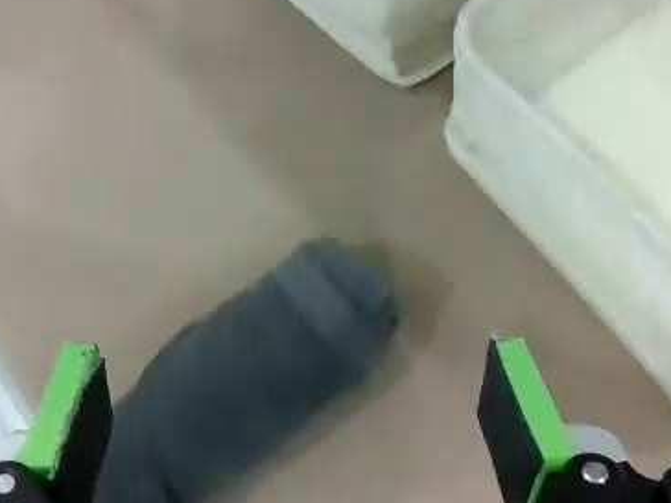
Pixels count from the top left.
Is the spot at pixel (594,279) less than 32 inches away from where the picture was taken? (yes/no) yes
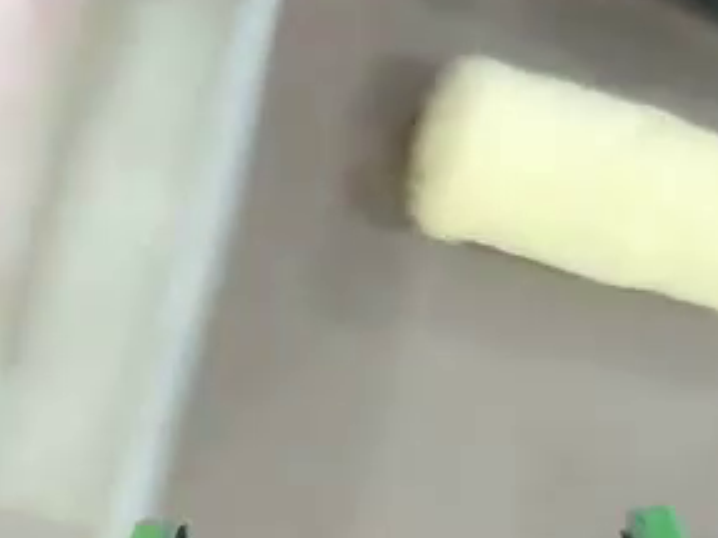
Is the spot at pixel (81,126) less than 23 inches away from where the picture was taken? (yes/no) yes
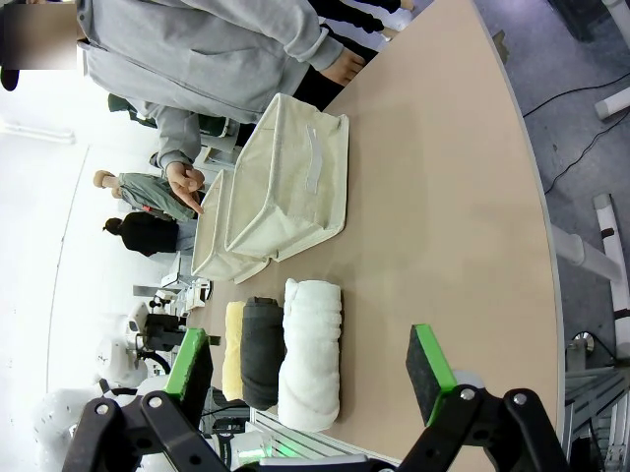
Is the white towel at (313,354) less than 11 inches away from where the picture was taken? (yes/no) no
